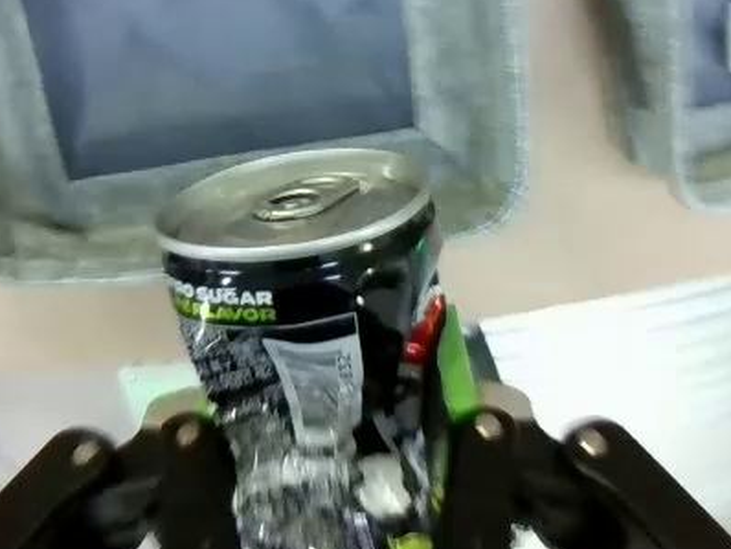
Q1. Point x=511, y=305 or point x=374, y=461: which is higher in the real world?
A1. point x=374, y=461

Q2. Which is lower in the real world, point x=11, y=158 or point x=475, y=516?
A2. point x=11, y=158

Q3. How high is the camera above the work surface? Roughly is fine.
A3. approx. 36 cm

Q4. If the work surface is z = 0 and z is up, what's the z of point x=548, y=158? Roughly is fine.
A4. approx. 0 cm

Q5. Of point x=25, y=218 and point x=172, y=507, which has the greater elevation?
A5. point x=172, y=507

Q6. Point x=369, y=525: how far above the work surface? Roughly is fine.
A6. approx. 27 cm

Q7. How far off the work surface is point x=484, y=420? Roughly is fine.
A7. approx. 27 cm

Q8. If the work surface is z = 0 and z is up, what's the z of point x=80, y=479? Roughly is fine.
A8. approx. 28 cm

